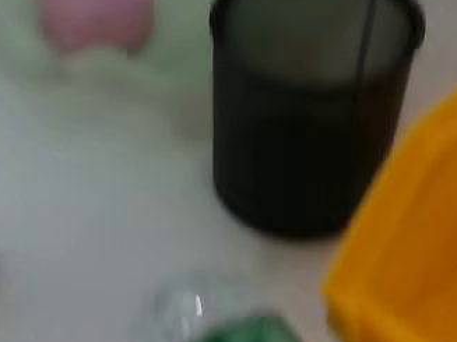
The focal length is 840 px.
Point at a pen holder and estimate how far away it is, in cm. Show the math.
Pixel: (317, 97)
Edges: (213, 98), (403, 98)
Size in pixels = 403 - 213 = 190 px
Actual size: about 7.5 cm
Distance = focal length * actual size / size in pixels = 840 * 7.5 / 190 = 33.2 cm
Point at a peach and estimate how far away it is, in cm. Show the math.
Pixel: (94, 4)
Edges: (38, 8), (153, 5)
Size in pixels = sqrt((153 - 38)^2 + (8 - 5)^2) = 115 px
Actual size: about 6.2 cm
Distance = focal length * actual size / size in pixels = 840 * 6.2 / 115 = 45.3 cm
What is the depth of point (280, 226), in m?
0.374
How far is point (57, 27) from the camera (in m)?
0.448
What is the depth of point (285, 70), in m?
0.392
